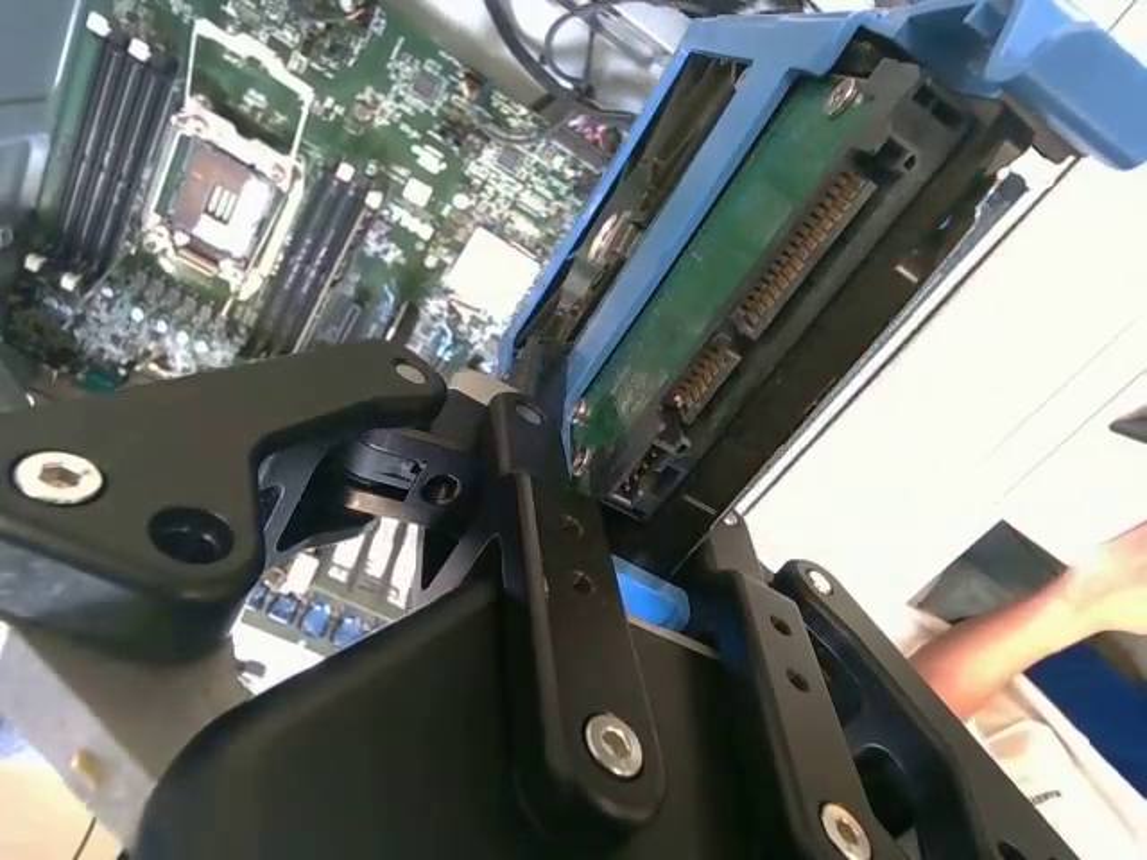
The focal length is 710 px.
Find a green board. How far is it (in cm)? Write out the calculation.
Location: (791, 162)
Edges: (592, 452), (823, 113)
Span in pixels = √((823 - 592)² + (452 - 113)²) = 410 px
Actual span ≈ 6.2 cm
Distance from the camera = focal length · actual span / span in pixels = 710 · 6.2 / 410 = 10.7 cm
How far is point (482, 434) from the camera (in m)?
0.112
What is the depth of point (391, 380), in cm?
10.3
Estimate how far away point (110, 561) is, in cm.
6.0
